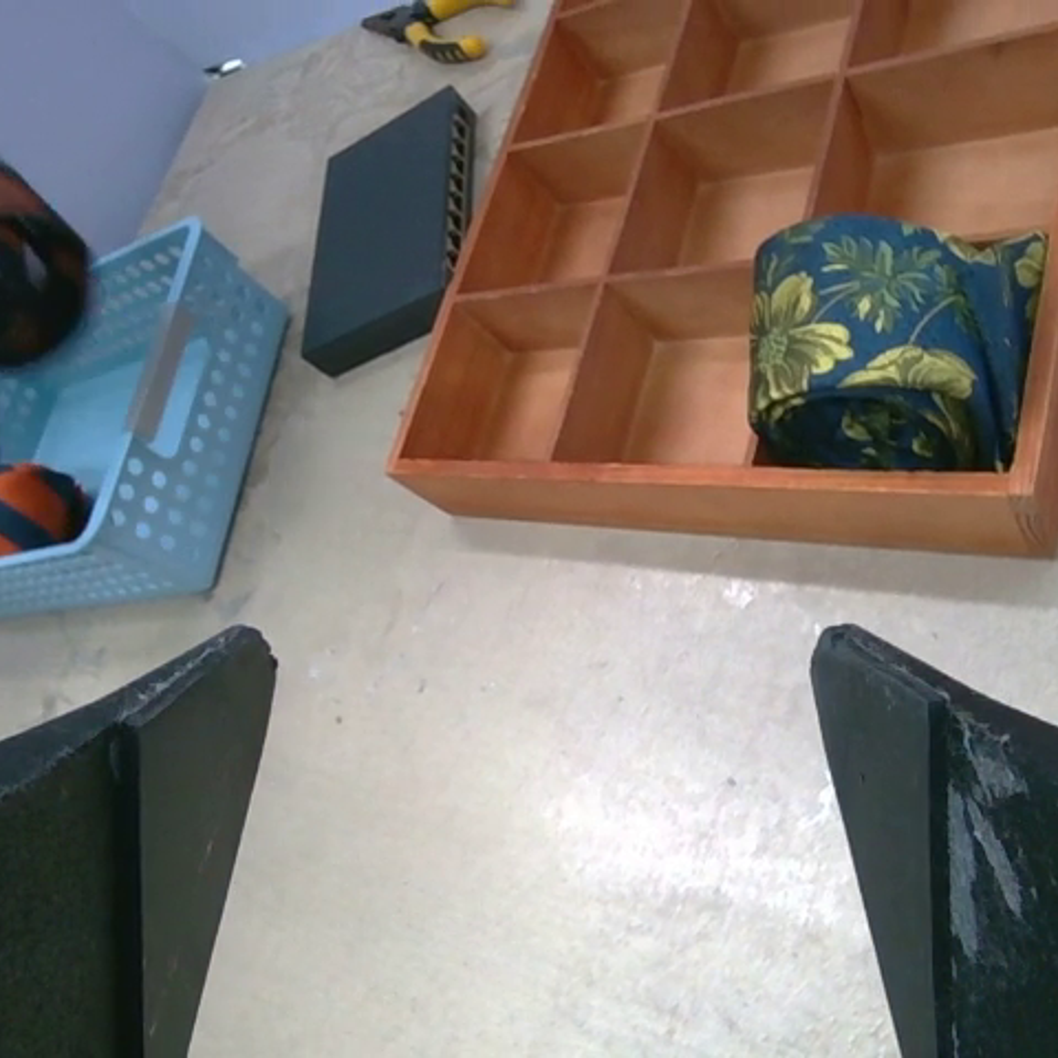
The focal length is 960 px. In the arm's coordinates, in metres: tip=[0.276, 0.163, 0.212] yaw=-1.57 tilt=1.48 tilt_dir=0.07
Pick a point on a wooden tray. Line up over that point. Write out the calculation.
Wooden tray: at (724, 120)
Where the gripper would land: (908, 880)
Error right in the picture: about 0.000 m
Error up in the picture: about 0.295 m
Picture right, in the arm's axes = (cos(yaw), sin(yaw)) = (cos(-1.57), sin(-1.57)) = (0.001, -1.000)
Picture up, in the arm's axes = (-sin(yaw), cos(yaw)) = (1.000, 0.001)
Move = error right * picture right + error up * picture up = 0.000 * (0.001, -1.000) + 0.295 * (1.000, 0.001) = (0.295, 0.000) m
Target = tip + move = (0.276, 0.163) + (0.295, 0.000) = (0.571, 0.163) m
Length of the move = sqrt(0.295^2 + 0.000^2) = 0.295 m
Lined up before the move (within 0.02 m)? 0.295 >= 0.02, so no
